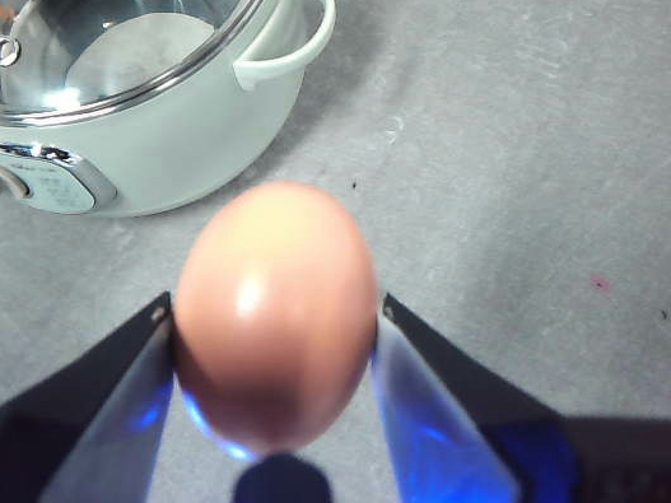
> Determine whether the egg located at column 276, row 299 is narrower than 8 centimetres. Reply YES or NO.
YES.
